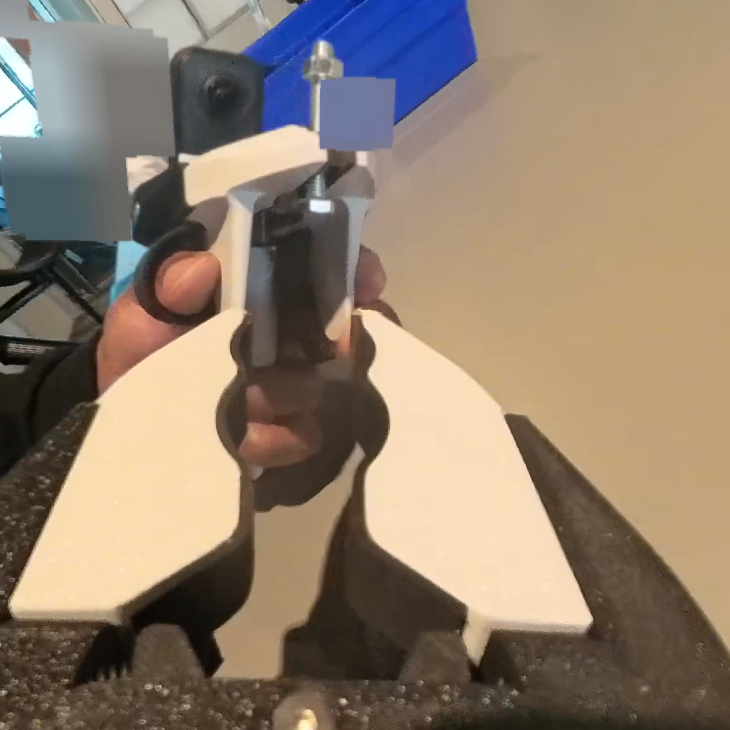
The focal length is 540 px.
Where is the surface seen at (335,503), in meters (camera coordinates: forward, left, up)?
(0.238, 0.015, -0.061)

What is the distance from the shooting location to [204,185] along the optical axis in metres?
0.155

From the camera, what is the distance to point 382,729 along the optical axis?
0.163 feet

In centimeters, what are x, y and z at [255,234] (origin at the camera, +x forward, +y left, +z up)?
(16.0, 3.4, 4.0)

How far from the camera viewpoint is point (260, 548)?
24.0 cm

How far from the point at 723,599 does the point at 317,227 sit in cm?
15.4

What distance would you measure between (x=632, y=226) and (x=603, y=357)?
83 mm

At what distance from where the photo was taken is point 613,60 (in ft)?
1.275

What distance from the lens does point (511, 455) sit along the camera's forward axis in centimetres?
8.7

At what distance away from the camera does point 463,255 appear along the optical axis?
0.318 metres

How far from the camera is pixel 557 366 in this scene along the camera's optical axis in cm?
23.7

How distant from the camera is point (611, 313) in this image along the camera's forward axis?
243 millimetres

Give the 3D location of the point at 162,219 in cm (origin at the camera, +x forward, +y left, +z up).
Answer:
(18.3, 7.3, 5.2)

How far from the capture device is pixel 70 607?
2.31 inches
